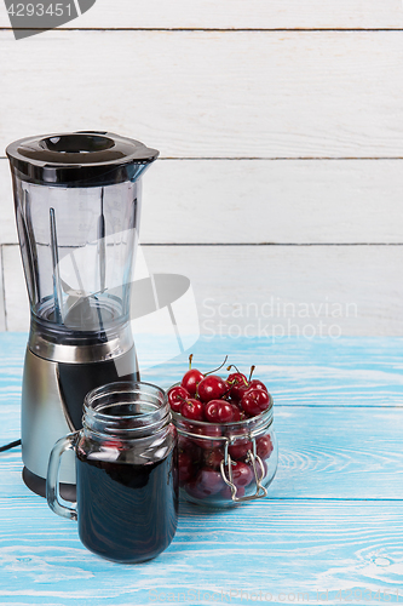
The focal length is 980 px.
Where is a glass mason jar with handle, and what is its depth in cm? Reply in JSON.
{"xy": [121, 472], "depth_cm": 78.7}
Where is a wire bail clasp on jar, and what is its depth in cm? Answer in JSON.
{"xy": [254, 467], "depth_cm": 85.6}
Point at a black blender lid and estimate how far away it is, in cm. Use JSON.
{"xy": [79, 159], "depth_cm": 81.3}
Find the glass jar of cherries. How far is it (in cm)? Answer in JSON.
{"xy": [224, 438], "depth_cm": 84.5}
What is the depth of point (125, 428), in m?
0.802
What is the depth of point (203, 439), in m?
0.848
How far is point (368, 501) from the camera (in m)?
0.884
